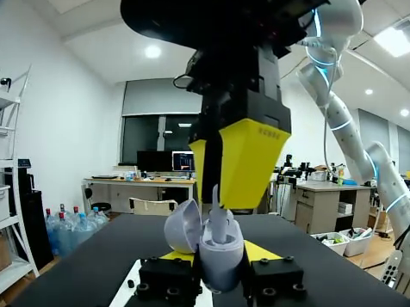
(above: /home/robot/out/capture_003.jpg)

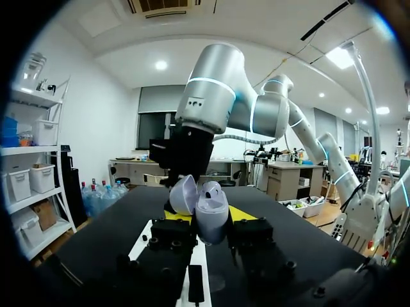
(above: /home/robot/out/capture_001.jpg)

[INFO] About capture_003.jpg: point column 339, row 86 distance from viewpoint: 2.37 metres
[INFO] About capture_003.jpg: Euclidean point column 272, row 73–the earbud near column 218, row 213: 0.07 metres
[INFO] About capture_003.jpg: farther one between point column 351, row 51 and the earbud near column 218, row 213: point column 351, row 51
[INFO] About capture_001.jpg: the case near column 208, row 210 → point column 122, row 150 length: 3.20 metres
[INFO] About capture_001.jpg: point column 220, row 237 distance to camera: 0.09 metres
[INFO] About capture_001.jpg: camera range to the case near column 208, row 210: 0.09 metres
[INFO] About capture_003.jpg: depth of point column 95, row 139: 2.57 metres
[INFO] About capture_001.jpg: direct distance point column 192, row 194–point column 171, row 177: 0.12 metres
